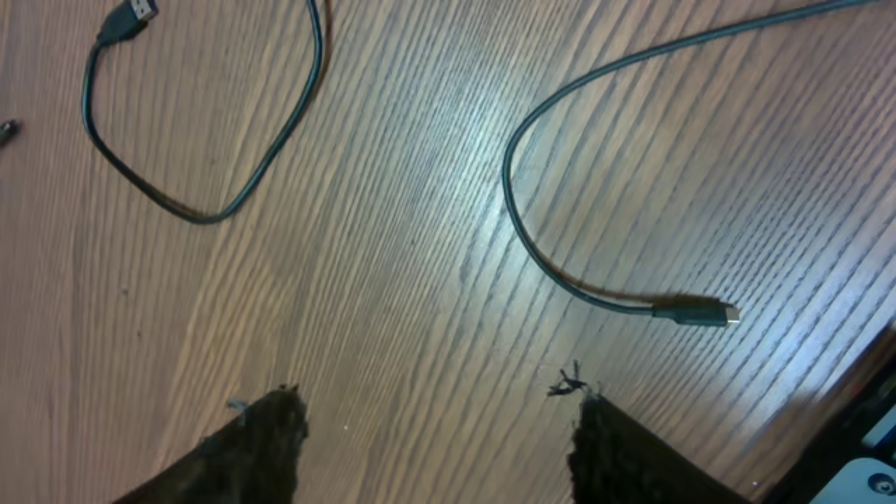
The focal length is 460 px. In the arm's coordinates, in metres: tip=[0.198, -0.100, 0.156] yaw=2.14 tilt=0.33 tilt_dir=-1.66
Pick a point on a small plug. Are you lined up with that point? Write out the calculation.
Small plug: at (129, 20)
Spot straight below the gripper: (524, 249)
Offset right in the picture ≈ -0.256 m
Offset up in the picture ≈ 0.132 m
Picture right, in the arm's axes = (cos(yaw), sin(yaw)) = (cos(2.14), sin(2.14)) = (-0.539, 0.842)
Picture up, in the arm's axes = (-sin(yaw), cos(yaw)) = (-0.842, -0.539)
Move = offset right * picture right + offset up * picture up = -0.256 * (-0.539, 0.842) + 0.132 * (-0.842, -0.539) = (0.027, -0.287) m
New position = tip + move = (0.198, -0.100) + (0.027, -0.287) = (0.225, -0.387) m
Distance to move = sqrt(0.027^2 + (-0.287)^2) = 0.288 m
Lined up (within 0.02 m)? 0.288 >= 0.02, so no
